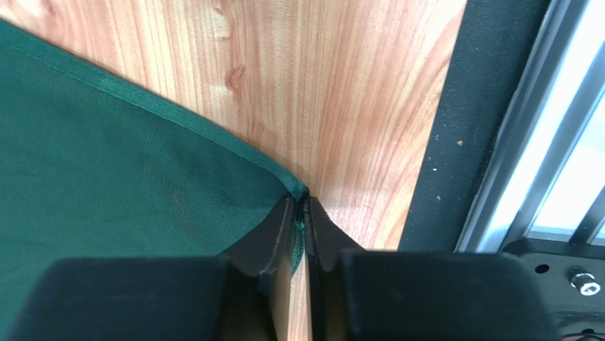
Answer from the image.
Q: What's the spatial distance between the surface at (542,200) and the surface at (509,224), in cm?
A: That's roughly 1.8 centimetres.
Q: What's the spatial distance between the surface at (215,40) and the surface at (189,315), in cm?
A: That's roughly 11.3 centimetres.
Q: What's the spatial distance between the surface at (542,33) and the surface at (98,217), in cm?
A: That's roughly 23.1 centimetres.
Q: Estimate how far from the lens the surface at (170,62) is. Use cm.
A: The camera is 12.6 centimetres from the surface at (170,62).
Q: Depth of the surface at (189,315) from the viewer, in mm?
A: Approximately 30 millimetres.
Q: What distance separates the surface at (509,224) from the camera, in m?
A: About 0.150 metres from the camera.
